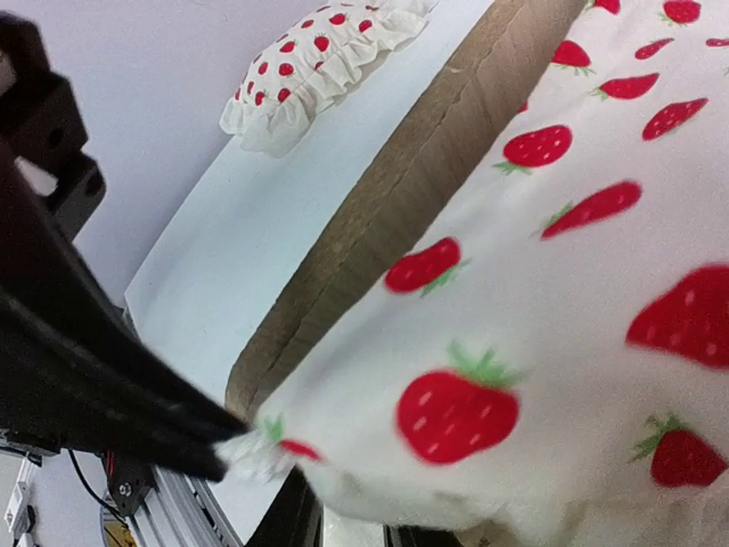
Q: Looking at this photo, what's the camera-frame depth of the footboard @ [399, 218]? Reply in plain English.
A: 10.4cm from the camera.
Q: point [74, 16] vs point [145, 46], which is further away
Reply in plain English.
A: Point [145, 46] is further.
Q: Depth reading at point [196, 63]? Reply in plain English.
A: It's 40.8cm away.
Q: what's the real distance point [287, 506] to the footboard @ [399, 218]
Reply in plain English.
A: Best guess: 7.5cm.
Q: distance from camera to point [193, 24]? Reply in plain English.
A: Around 37.8cm.
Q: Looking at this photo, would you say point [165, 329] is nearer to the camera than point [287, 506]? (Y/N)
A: N
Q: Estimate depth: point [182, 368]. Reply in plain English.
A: About 34.8cm from the camera.
